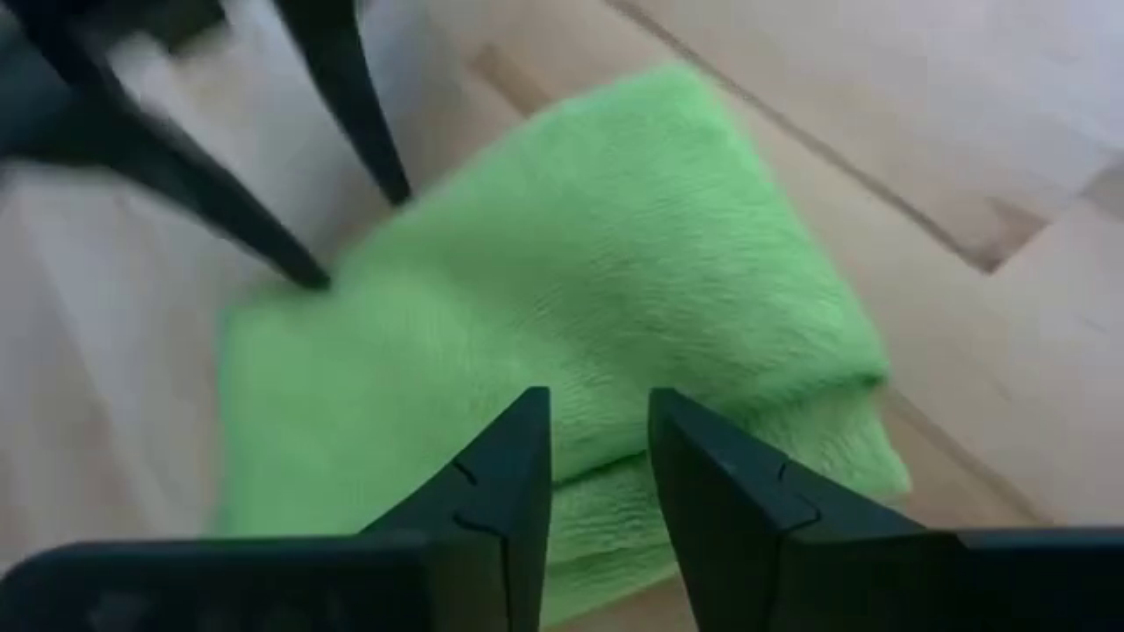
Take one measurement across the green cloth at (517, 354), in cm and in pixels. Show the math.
True size ≈ 11.4 cm
Edges: (451, 178), (610, 599)
Size in pixels = sqrt((610 - 451)^2 + (599 - 178)^2) = 450 px
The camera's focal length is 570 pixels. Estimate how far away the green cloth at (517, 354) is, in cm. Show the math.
Distance = focal length * true size / size in pixels = 570 * 11.4 / 450 = 14.4 cm
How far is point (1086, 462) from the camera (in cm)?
11.6
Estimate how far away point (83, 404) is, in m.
0.214
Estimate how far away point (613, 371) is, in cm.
13.0
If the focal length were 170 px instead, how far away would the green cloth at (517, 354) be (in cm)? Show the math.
Distance = focal length * true size / size in pixels = 170 * 11.4 / 450 = 4.3 cm
